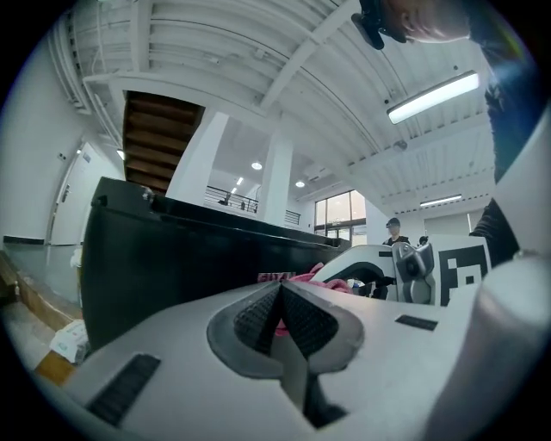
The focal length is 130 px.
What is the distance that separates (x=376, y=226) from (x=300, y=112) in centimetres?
514.5

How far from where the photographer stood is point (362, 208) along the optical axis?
555.0 centimetres

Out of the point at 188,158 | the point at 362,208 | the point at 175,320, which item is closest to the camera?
the point at 175,320

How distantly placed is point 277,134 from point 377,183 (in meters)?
2.70

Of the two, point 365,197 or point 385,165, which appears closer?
point 385,165

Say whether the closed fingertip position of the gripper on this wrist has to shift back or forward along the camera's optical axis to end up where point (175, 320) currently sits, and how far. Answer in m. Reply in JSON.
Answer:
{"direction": "back", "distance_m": 0.062}

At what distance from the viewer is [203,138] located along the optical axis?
1.24m

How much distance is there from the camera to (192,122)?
1458mm

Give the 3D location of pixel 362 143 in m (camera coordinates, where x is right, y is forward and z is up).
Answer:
(1.378, 1.763, 1.210)

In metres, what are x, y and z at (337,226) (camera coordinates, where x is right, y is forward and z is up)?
(3.151, 6.639, -0.559)

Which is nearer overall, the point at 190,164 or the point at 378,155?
the point at 190,164

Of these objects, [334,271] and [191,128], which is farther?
[191,128]

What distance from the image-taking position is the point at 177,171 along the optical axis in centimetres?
102.2

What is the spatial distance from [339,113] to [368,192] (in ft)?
7.16

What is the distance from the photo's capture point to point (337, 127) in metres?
1.62

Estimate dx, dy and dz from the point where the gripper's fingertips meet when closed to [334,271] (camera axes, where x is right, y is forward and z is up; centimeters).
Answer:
(5.5, 2.4, -0.9)

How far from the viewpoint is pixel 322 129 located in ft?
5.61

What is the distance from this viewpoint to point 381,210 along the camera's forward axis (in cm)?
345.5

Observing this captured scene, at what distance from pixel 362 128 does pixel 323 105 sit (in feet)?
2.29

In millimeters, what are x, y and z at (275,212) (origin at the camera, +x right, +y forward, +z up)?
(-32, 1231, 41)

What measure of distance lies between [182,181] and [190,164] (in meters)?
0.23

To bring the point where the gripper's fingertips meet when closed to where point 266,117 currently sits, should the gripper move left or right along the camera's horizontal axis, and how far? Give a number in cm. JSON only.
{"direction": "left", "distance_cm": 16.1}

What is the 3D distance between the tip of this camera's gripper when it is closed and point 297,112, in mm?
2058

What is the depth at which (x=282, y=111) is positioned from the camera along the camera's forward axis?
152.4 cm

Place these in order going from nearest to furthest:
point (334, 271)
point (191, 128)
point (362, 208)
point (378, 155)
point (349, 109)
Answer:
1. point (334, 271)
2. point (349, 109)
3. point (191, 128)
4. point (378, 155)
5. point (362, 208)

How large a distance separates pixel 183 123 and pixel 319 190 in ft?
22.87

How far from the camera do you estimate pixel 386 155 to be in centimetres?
168.3
